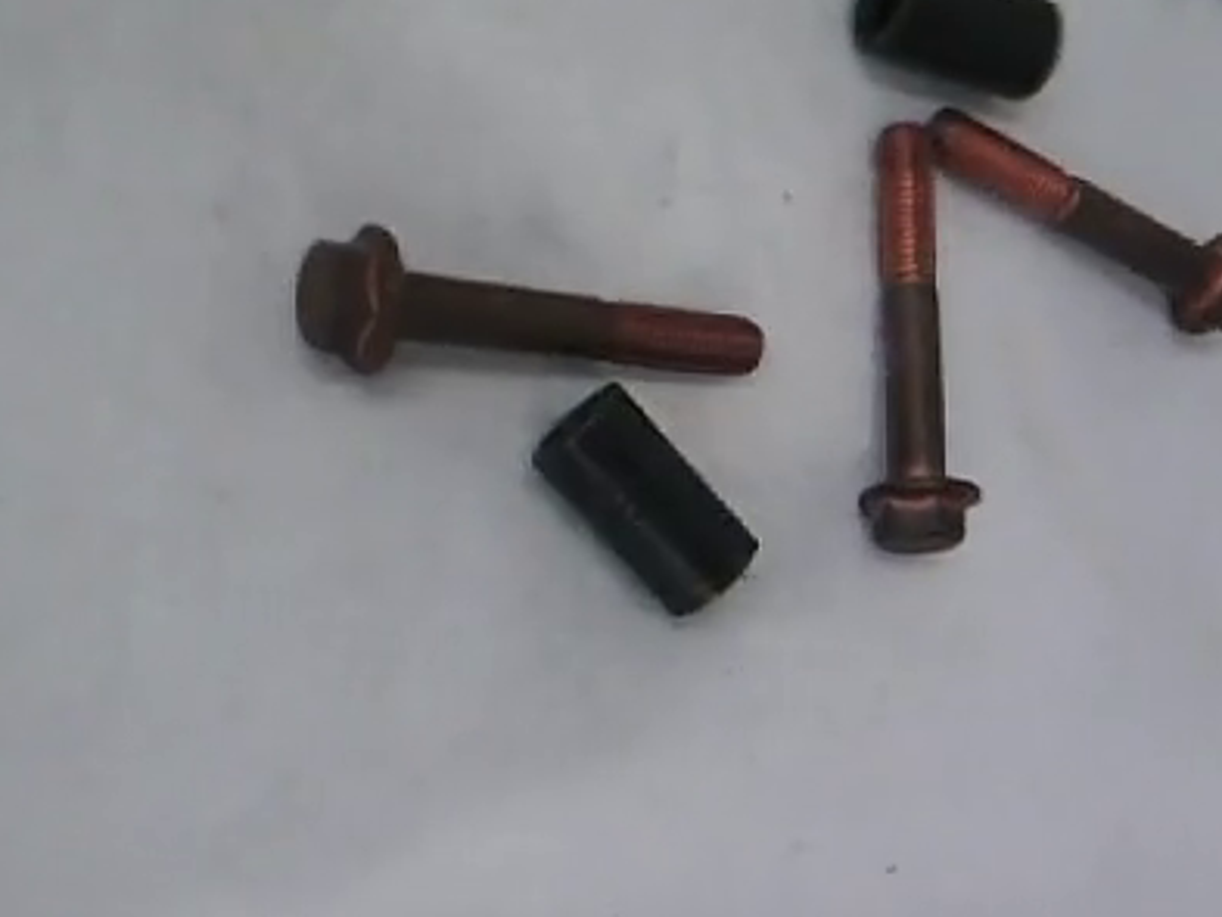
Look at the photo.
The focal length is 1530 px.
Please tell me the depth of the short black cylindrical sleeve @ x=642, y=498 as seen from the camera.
Approximately 22cm.
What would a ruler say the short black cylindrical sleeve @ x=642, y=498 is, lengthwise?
Approximately 4cm.
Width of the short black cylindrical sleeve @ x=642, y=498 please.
Around 2cm, I'd say.
